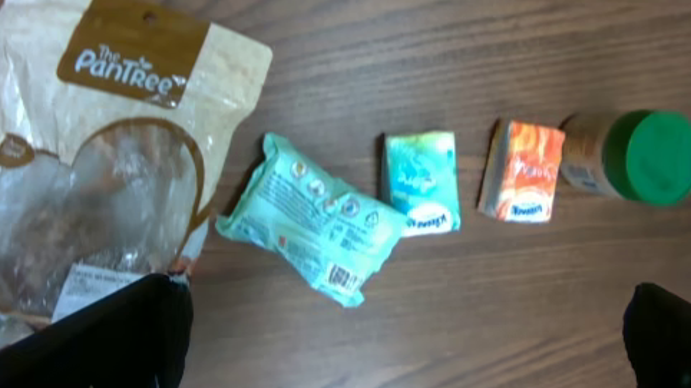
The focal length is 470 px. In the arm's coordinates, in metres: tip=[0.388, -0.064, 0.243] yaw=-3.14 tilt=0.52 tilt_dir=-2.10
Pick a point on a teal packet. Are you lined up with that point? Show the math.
Teal packet: pixel (304, 215)
Spot straight below the gripper: (306, 185)
Offset right in the image ≈ -0.001 m
Offset up in the image ≈ -0.021 m
Image right, in the arm's axes = (cos(yaw), sin(yaw)) = (cos(-3.14), sin(-3.14)) = (-1.000, -0.002)
Image up, in the arm's axes = (-sin(yaw), cos(yaw)) = (0.002, -1.000)
Move = offset right × image right + offset up × image up = -0.001 × (-1.000, -0.002) + (-0.021) × (0.002, -1.000) = (0.001, 0.021) m
New position = tip + move = (0.388, -0.064) + (0.001, 0.021) = (0.389, -0.043) m
Length of the move = √(0.001² + 0.021²) = 0.021 m
Lined up (within 0.02 m)? 0.021 ≥ 0.02, so no
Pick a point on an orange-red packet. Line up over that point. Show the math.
Orange-red packet: pixel (523, 158)
Spot straight below the gripper: (306, 185)
Offset right in the image ≈ 0.160 m
Offset up in the image ≈ 0.018 m
Image right, in the arm's axes = (cos(yaw), sin(yaw)) = (cos(-3.14), sin(-3.14)) = (-1.000, -0.002)
Image up, in the arm's axes = (-sin(yaw), cos(yaw)) = (0.002, -1.000)
Move = offset right × image right + offset up × image up = 0.160 × (-1.000, -0.002) + 0.018 × (0.002, -1.000) = (-0.160, -0.018) m
New position = tip + move = (0.388, -0.064) + (-0.160, -0.018) = (0.228, -0.082) m
Length of the move = √((-0.160)² + (-0.018)²) = 0.161 m
Lined up to begin with (within 0.02 m)? 0.161 ≥ 0.02, so no
